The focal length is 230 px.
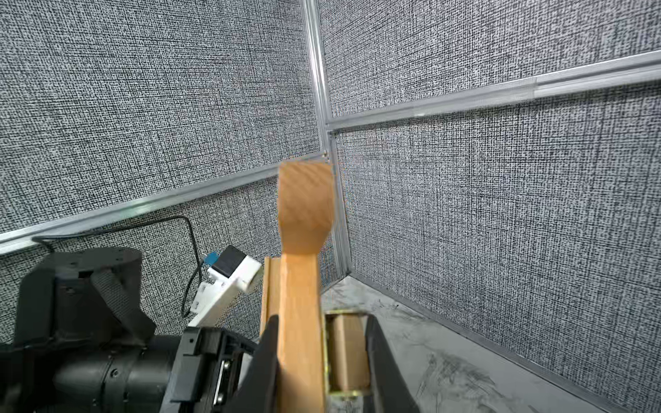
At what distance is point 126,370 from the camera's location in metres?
0.183

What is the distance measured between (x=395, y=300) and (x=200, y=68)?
74.6cm

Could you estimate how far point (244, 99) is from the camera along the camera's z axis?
1.959 ft

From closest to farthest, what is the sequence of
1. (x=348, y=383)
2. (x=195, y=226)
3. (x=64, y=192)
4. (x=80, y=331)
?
(x=348, y=383)
(x=80, y=331)
(x=64, y=192)
(x=195, y=226)

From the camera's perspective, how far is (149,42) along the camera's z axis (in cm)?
46.5

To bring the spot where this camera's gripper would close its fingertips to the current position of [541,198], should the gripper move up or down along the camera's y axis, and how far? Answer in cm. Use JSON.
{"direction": "up", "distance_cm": 5.3}

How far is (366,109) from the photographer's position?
618 mm

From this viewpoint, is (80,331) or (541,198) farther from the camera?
(541,198)

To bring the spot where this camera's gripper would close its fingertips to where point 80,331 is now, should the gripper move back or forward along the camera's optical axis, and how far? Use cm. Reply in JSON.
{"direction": "forward", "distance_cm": 8.4}

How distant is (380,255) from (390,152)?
0.298 meters

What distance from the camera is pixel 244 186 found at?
61.9 cm

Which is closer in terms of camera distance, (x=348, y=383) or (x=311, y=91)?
(x=348, y=383)

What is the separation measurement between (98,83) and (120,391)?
49.2cm

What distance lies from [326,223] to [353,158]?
65.0 centimetres

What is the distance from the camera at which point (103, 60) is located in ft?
1.392

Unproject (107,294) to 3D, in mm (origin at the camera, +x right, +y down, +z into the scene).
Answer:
(-165, 68, 178)

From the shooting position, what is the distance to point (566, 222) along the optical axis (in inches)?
14.65

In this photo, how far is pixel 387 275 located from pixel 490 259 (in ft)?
0.970

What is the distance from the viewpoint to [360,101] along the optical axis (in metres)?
0.627

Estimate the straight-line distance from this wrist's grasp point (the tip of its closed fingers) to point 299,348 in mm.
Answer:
27

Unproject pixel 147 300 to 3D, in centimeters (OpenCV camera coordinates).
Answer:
(-38.8, 20.8, 51.2)

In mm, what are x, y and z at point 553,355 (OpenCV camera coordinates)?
(421, 263, 419)

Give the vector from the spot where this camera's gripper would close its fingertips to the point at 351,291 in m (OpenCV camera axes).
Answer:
(0.094, 0.225, 0.653)

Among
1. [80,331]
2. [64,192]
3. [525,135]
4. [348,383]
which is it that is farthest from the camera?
[64,192]

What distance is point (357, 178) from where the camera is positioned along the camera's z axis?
0.712 metres

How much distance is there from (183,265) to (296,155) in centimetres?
40.3
